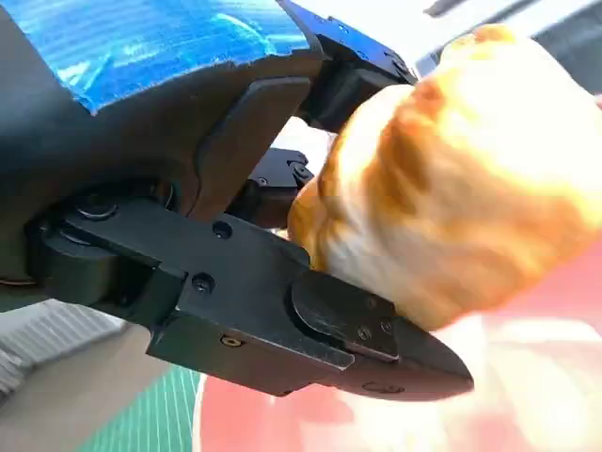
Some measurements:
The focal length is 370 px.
**Estimate the distance between the camera and the spot at pixel x=167, y=378. [inches] Just the number.**
14.6

**From where this photo was taken, how far away is the spot at pixel x=60, y=89 in inches? Just the number.**
2.0

**What distance separates the spot at pixel x=177, y=154 from the camera in inches? Just the number.**
2.6

**For this image, determine the depth of the spot at pixel x=213, y=105. [inches] Just the number.**
2.5

**Of the spot at pixel x=23, y=105 and the spot at pixel x=271, y=250, is the latter farther from the camera?**
yes

**What's the depth of the spot at pixel x=248, y=311 in this frame in inches? Just the number.**
2.6

**What's the length of the vector from the spot at pixel x=213, y=105 to the spot at pixel x=23, y=105 in inches? Just the number.**
1.0

**What's the as-the-crow-flies distance from the spot at pixel x=271, y=250 to the spot at pixel x=177, y=154 in inches? Just the number.**
1.0

